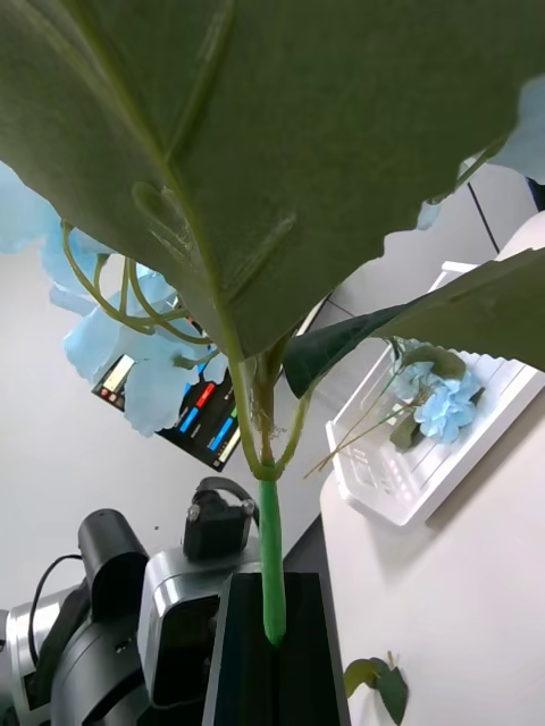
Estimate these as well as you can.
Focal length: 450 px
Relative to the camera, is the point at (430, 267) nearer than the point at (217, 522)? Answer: No.
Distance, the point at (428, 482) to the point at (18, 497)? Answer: Roughly 8 feet.
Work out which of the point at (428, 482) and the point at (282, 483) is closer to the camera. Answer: The point at (428, 482).
